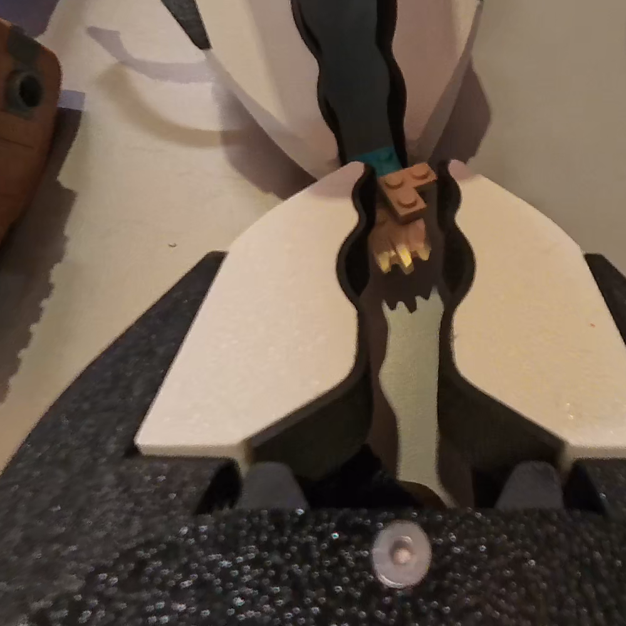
Assess if the surface at (x=339, y=614) is at a larger distance from the camera than the surface at (x=359, y=396). Answer: no
depth of the surface at (x=203, y=39)
(in cm) Answer: 11.4
Is the surface at (x=210, y=44) nearer the camera than the surface at (x=544, y=625), or is it the reverse? Answer: surface at (x=544, y=625)
How far back from the lens is the surface at (x=231, y=303) in cm? Answer: 8.8
In three-dimensional space, how far apart are the surface at (x=135, y=336) and the surface at (x=339, y=614) in cm? Answer: 5.1
What's the 3D distance the surface at (x=231, y=303) to the surface at (x=203, y=39) in cm? Answer: 6.8
depth from camera for the surface at (x=135, y=336)
(in cm) Answer: 8.6
